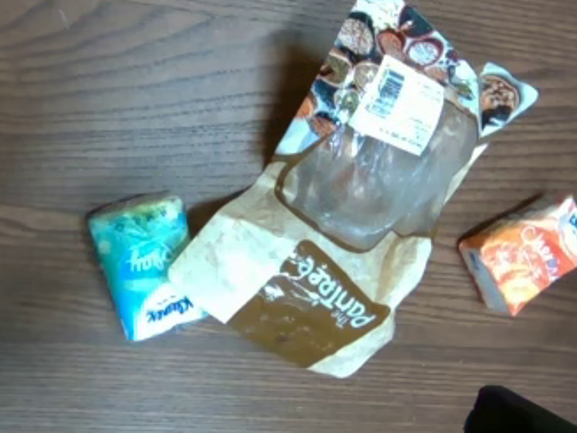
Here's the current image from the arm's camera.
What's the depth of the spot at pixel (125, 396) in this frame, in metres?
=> 0.338 m
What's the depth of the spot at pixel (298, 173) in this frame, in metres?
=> 0.329 m
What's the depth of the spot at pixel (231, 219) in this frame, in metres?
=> 0.305 m
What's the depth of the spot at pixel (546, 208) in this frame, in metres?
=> 0.396 m
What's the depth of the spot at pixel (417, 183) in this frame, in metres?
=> 0.337 m
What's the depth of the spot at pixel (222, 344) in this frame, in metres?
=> 0.355 m
